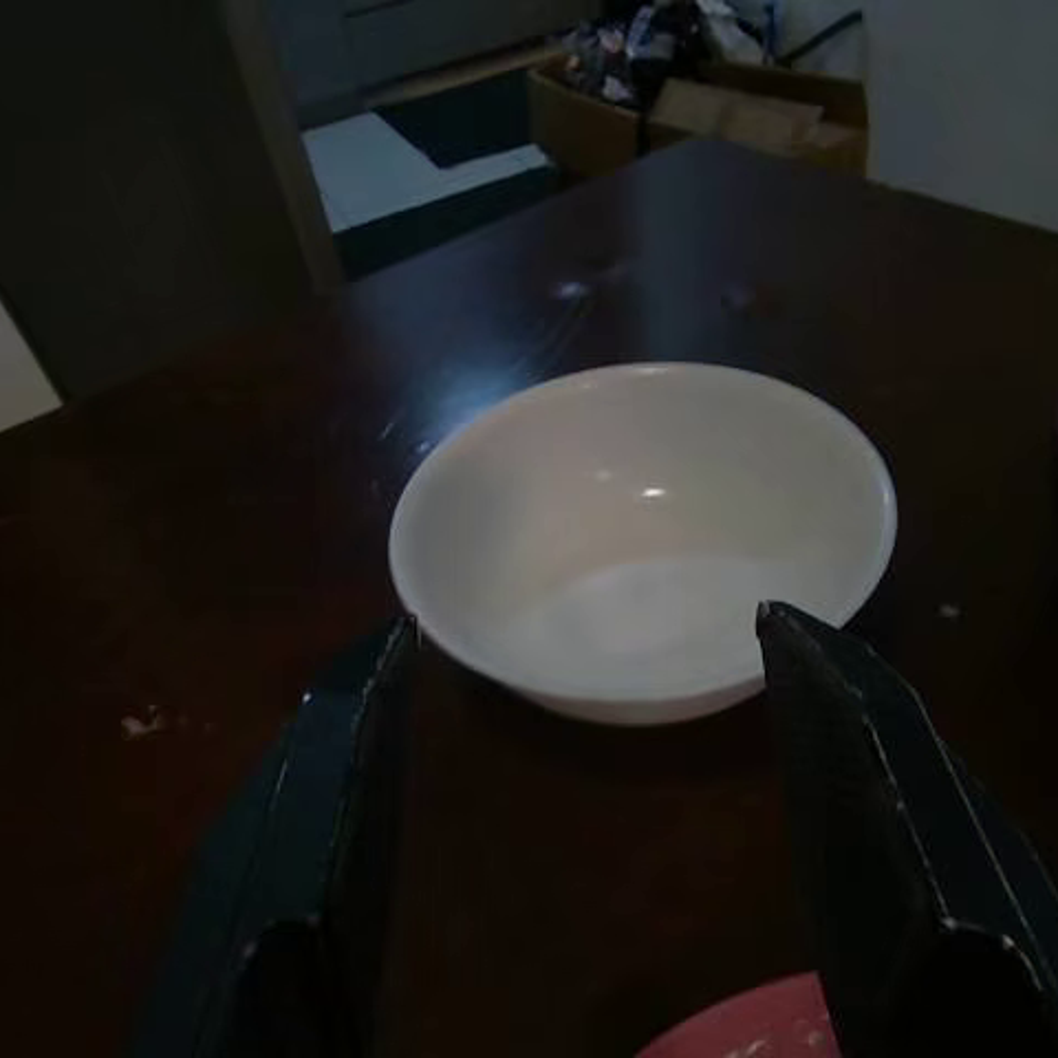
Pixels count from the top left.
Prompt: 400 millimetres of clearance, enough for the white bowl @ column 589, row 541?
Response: Yes.

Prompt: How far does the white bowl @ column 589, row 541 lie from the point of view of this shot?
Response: 32.8 centimetres.

